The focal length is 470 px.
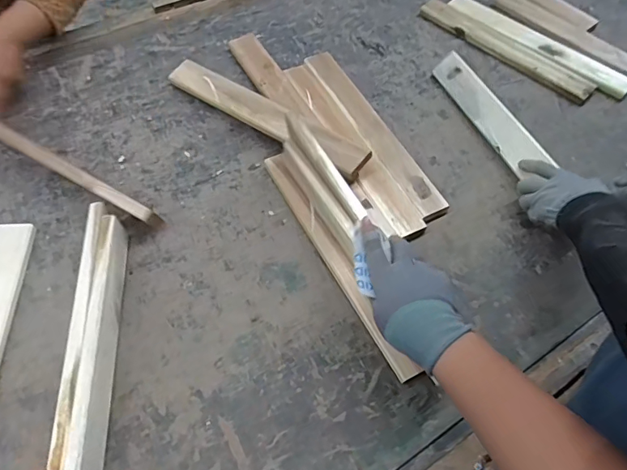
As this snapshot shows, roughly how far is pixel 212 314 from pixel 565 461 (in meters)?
0.396

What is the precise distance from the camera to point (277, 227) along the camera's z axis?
65.8 centimetres

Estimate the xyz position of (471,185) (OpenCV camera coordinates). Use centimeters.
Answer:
(23.9, -7.4, 71.3)

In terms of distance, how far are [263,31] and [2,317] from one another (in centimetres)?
65.1

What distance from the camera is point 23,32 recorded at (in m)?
0.730

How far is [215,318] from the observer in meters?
0.582

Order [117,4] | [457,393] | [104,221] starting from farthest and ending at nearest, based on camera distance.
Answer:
[117,4] > [104,221] > [457,393]

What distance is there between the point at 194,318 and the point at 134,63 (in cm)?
49.7

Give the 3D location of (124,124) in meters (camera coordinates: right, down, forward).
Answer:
(-0.299, -0.175, 0.743)

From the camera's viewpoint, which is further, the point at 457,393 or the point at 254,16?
the point at 254,16

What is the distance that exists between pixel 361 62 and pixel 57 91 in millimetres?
521

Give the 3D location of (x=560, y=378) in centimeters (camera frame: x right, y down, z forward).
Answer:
(28.0, 16.2, 53.3)

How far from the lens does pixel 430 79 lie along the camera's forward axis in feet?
2.781

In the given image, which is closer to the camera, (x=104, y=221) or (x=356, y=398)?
(x=356, y=398)

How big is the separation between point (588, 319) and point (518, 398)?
0.253 meters

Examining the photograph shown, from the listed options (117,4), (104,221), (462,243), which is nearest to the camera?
(104,221)

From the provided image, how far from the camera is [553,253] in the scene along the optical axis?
2.119 feet

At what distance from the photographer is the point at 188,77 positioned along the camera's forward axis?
0.772m

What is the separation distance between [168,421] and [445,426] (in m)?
0.300

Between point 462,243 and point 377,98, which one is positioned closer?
point 462,243

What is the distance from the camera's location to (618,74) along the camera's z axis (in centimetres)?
85.7

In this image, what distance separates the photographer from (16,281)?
58.3cm

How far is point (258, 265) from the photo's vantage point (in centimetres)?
62.4
